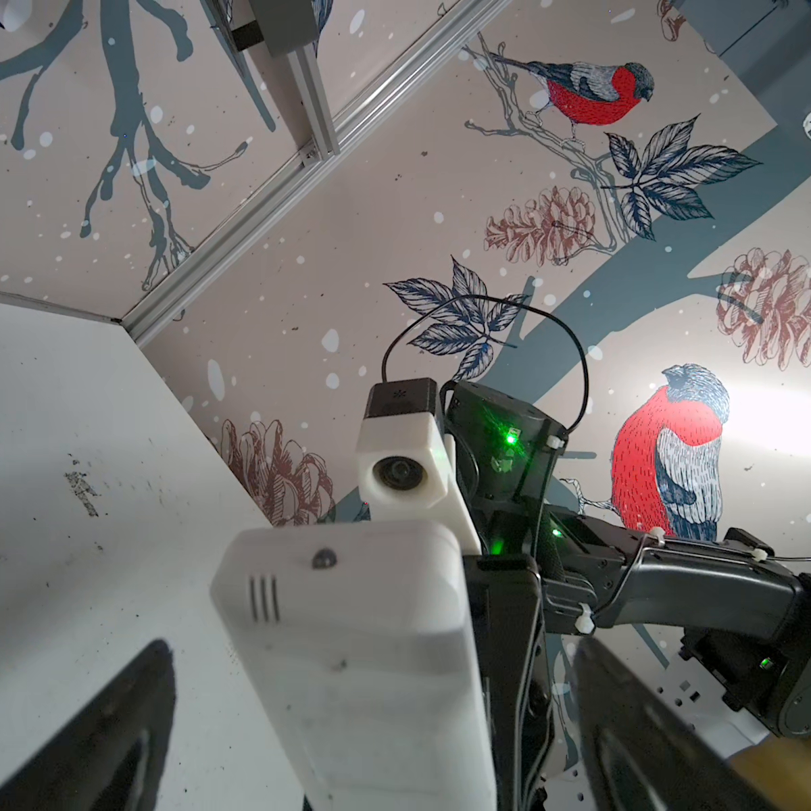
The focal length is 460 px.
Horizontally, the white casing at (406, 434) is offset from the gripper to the right.
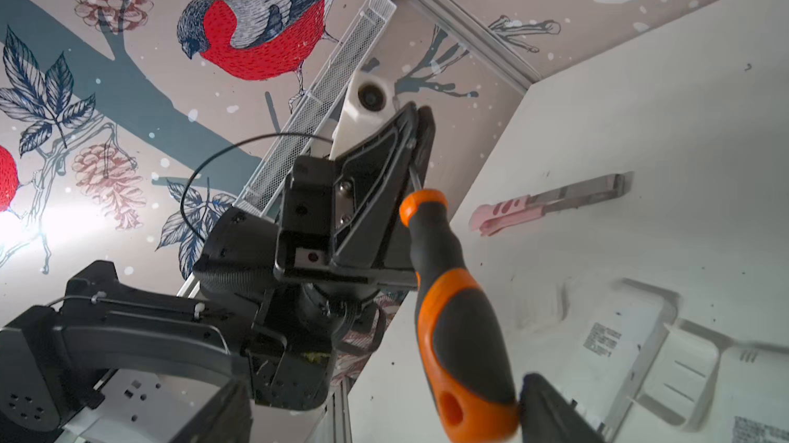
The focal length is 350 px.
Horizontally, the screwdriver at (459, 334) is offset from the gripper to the right.
